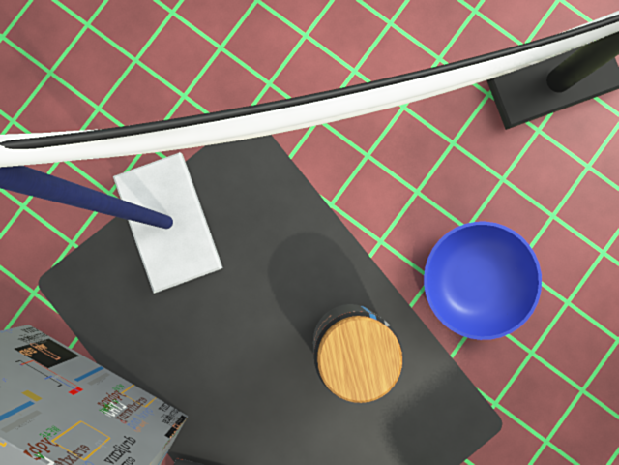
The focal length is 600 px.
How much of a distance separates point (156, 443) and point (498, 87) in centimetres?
44.0

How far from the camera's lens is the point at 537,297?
55.1 centimetres

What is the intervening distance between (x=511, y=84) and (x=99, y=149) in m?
0.43

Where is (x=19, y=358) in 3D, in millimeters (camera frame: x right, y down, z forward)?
(-235, 102, 489)

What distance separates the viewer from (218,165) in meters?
0.59

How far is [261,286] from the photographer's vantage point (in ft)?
1.90

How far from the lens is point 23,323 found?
0.58 meters

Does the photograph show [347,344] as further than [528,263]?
No

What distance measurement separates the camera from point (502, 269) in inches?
22.73

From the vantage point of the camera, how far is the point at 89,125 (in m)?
0.59

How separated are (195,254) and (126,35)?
0.23m

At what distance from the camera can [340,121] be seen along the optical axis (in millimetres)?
589

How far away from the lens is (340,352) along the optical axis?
46.2 cm

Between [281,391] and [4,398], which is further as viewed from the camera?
[281,391]

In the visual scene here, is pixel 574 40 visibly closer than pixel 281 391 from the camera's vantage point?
Yes

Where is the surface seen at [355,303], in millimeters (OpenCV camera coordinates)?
(44, 68, 579)

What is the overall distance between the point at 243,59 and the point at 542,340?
1.304 ft
